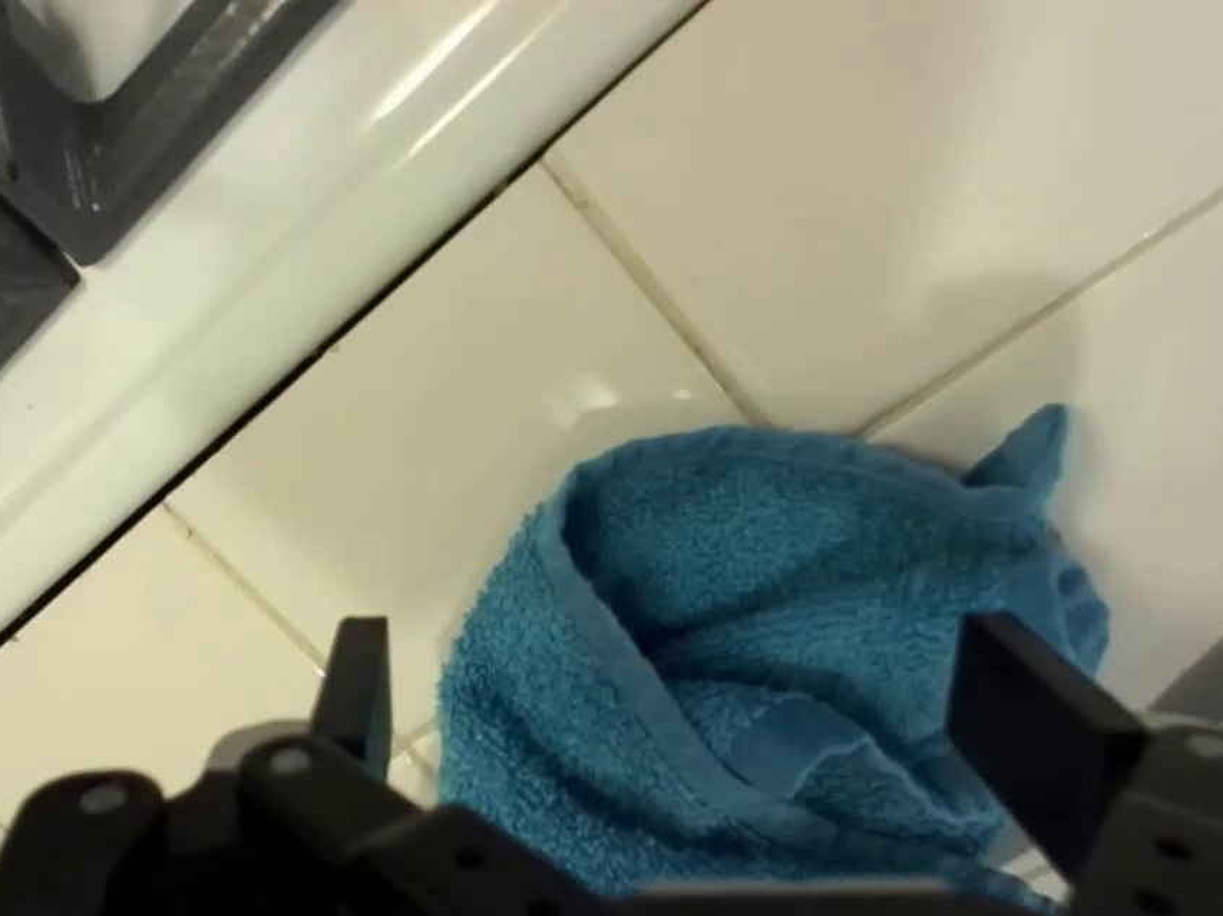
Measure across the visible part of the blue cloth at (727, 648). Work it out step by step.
True size ≈ 12.3 cm
Edge pixels: (455, 645), (1102, 654)
Size in pixels = √((1102 − 455)² + (654 − 645)²) = 647 px
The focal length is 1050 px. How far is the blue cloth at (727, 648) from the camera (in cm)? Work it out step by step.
Distance = focal length × true size ÷ size in pixels = 1050 × 12.3 ÷ 647 = 20.0 cm
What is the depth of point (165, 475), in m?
0.237
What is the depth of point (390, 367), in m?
0.216
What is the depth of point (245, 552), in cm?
23.9
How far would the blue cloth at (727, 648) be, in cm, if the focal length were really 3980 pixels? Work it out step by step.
Distance = focal length × true size ÷ size in pixels = 3980 × 12.3 ÷ 647 = 75.7 cm
